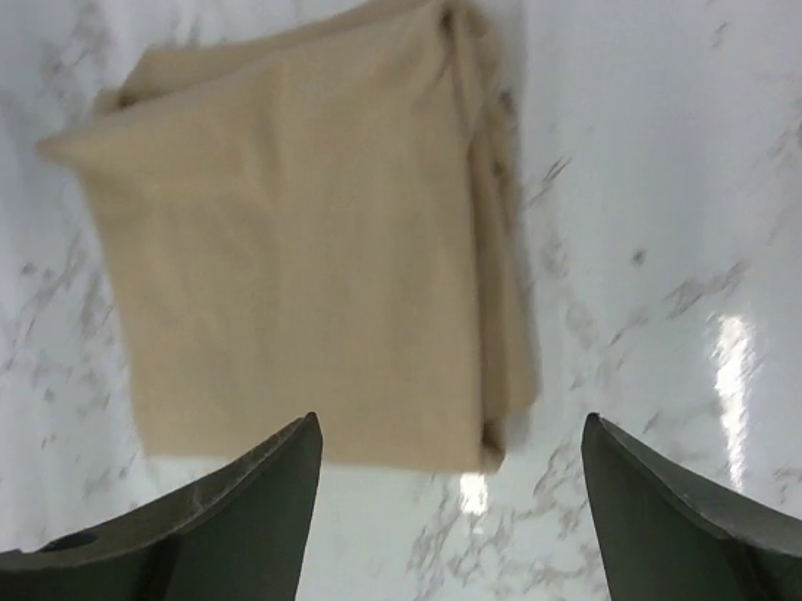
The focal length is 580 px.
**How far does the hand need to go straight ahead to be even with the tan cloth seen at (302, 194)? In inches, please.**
6.7

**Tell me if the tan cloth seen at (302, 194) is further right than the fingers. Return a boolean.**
False

